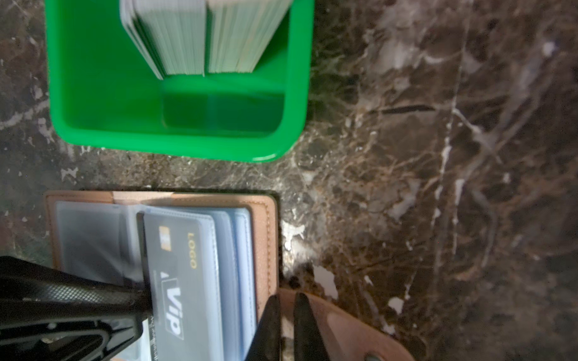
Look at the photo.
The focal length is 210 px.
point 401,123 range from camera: 0.080 m
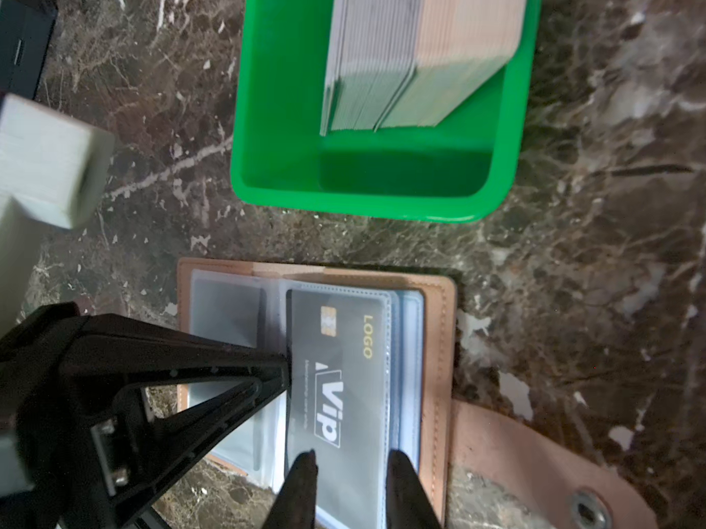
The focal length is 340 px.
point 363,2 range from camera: 0.093 m
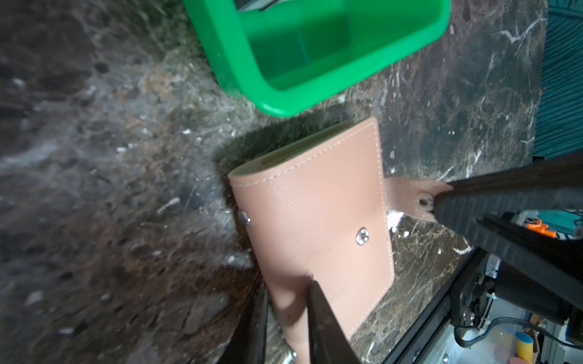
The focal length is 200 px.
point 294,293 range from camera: 0.088 m
